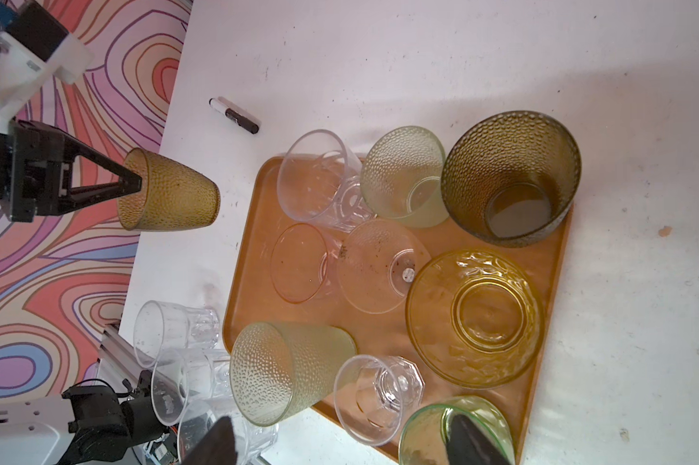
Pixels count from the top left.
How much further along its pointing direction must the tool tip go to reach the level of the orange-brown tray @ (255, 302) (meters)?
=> 0.310 meters
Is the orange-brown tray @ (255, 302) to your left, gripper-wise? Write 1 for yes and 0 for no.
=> 1
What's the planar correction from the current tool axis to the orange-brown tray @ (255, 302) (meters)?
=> 0.109 meters to the left and 0.174 meters down
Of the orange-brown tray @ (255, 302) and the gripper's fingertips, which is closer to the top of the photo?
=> the orange-brown tray @ (255, 302)
